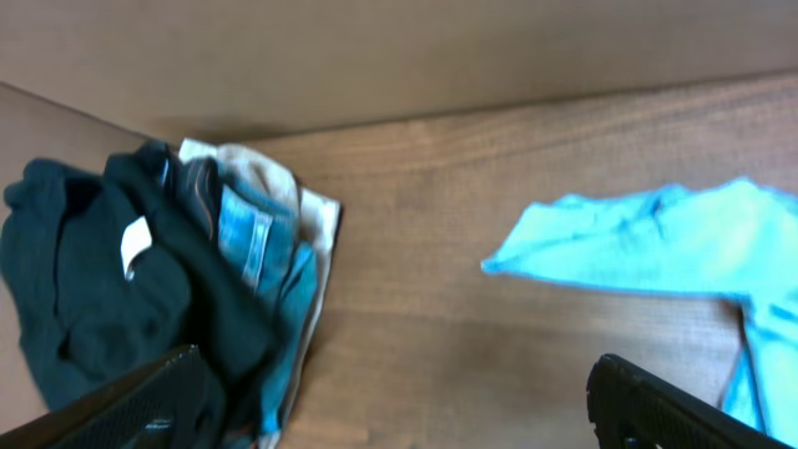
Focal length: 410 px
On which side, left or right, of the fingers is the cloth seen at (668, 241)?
Right.
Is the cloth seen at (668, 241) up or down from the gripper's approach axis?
Down.
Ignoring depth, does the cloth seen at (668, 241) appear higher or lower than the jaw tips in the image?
Higher.
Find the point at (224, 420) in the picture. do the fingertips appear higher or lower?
Higher.
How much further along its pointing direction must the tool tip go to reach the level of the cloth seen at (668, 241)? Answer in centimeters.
About 13.1 cm.
